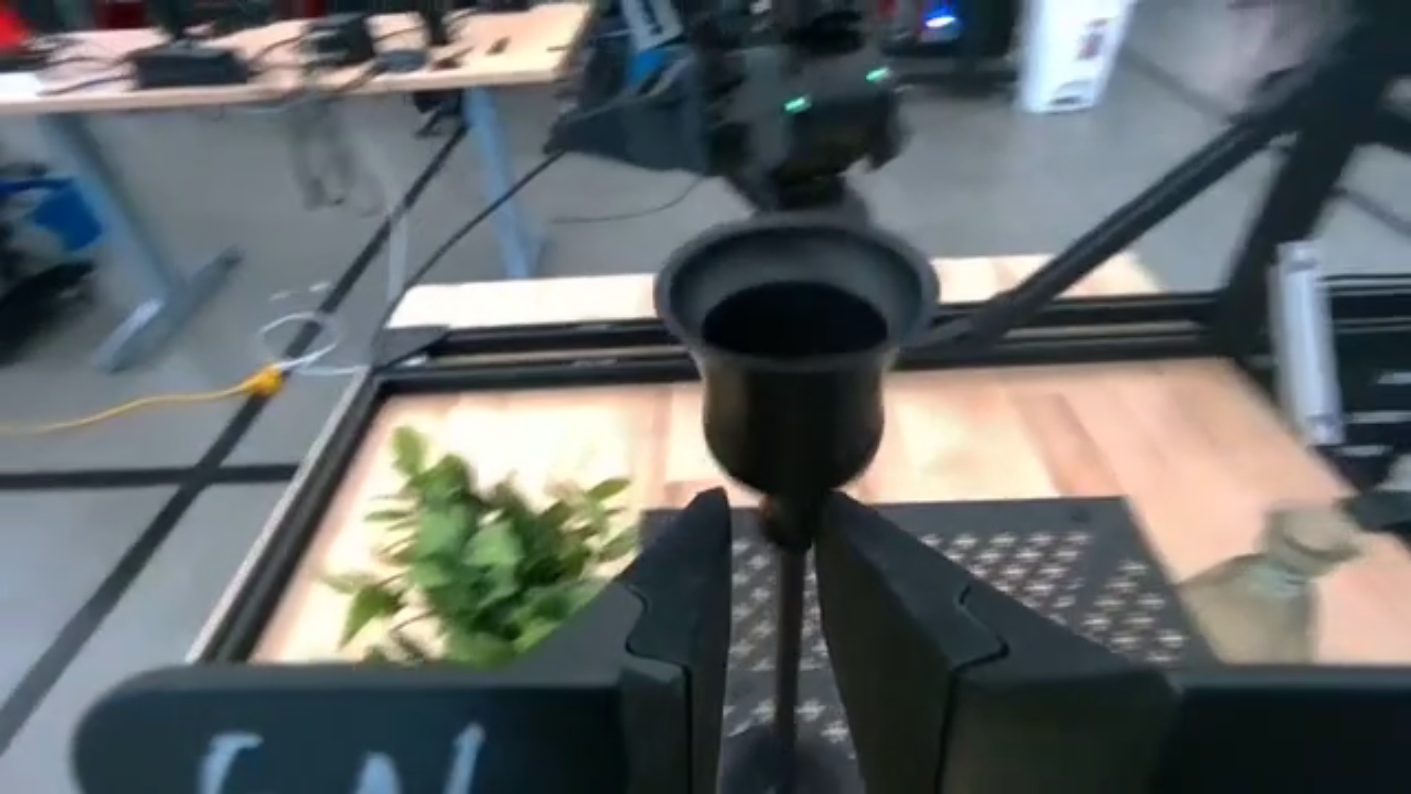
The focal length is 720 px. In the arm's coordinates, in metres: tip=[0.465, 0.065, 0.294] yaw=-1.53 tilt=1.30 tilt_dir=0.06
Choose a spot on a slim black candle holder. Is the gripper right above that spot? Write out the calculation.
Slim black candle holder: at (796, 378)
Spot straight below the gripper: (777, 528)
Offset right in the image: about 0.003 m
Offset up in the image: about -0.006 m (measured parallel to the ground, though from here the point appears above the landing spot)
Image right, in the arm's axes = (cos(yaw), sin(yaw)) = (cos(-1.53), sin(-1.53)) = (0.041, -0.999)
Image up, in the arm's axes = (-sin(yaw), cos(yaw)) = (0.999, 0.041)
Move = offset right * image right + offset up * image up = 0.003 * (0.041, -0.999) + (-0.006) * (0.999, 0.041) = (-0.006, -0.003) m
New position = tip + move = (0.465, 0.065) + (-0.006, -0.003) = (0.459, 0.062) m
Distance to move = sqrt((-0.006)^2 + (-0.003)^2) = 0.007 m
Lined up (within 0.02 m)? 0.007 < 0.02, so yes
